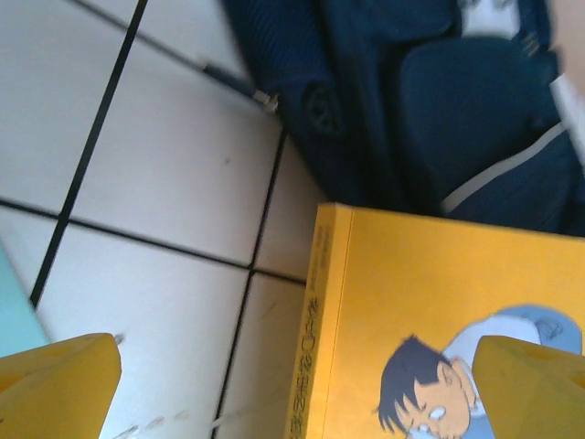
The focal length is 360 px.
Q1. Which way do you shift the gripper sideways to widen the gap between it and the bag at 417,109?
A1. left

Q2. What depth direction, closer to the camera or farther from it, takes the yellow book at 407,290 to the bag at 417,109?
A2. farther

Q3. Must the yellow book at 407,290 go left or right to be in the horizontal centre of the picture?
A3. left

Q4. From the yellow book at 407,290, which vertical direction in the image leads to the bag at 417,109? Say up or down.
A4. up

